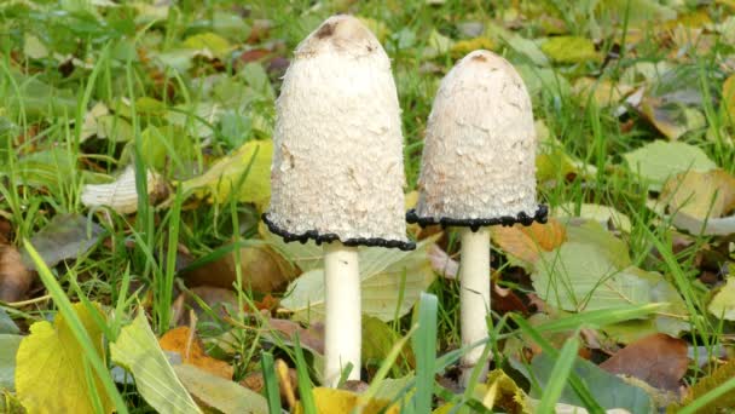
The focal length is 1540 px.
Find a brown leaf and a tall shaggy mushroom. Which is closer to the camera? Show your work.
Brown leaf: pixel (253, 271), depth ≈ 77.6 cm
Tall shaggy mushroom: pixel (340, 168), depth ≈ 61.8 cm
Comparison: 61.8 < 77.6
Answer: tall shaggy mushroom
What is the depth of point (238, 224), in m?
0.854
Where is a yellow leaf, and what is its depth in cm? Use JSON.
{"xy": [236, 176], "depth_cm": 83.4}
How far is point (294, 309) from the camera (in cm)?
73.3
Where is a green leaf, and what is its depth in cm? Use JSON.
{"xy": [372, 283], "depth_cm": 74.9}
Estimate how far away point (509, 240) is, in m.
0.790
